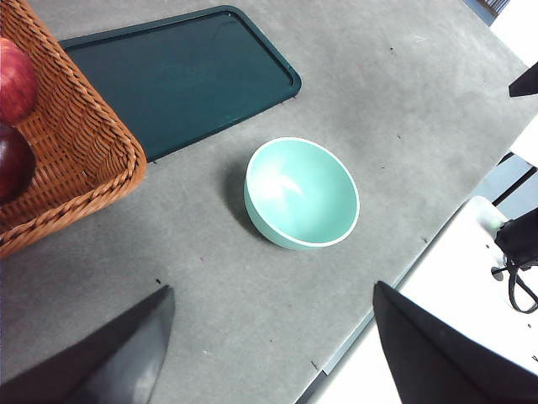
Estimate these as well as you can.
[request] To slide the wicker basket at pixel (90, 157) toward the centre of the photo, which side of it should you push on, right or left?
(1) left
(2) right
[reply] 1
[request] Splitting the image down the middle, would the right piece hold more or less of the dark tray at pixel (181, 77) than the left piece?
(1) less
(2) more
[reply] 1
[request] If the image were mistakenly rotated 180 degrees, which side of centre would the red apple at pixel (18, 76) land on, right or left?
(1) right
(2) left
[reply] 1
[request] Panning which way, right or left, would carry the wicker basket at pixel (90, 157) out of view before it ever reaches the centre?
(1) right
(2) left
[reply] 1
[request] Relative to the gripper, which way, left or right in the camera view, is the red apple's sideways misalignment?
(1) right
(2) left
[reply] 2
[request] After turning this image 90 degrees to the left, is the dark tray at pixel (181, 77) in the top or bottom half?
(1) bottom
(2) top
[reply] 1
